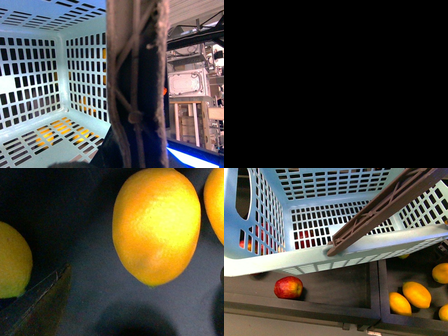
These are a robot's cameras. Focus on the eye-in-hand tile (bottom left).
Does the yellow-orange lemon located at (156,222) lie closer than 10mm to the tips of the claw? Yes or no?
No
